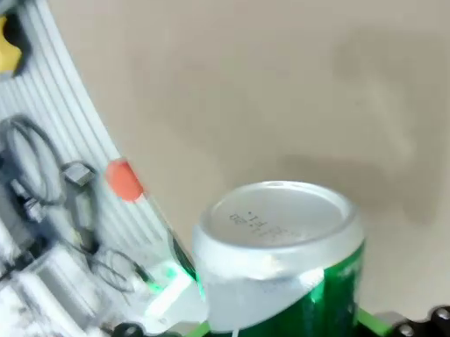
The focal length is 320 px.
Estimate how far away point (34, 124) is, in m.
0.426
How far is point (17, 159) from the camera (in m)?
0.509
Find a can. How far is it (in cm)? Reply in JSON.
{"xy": [278, 244], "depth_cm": 7.9}
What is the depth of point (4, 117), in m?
0.469
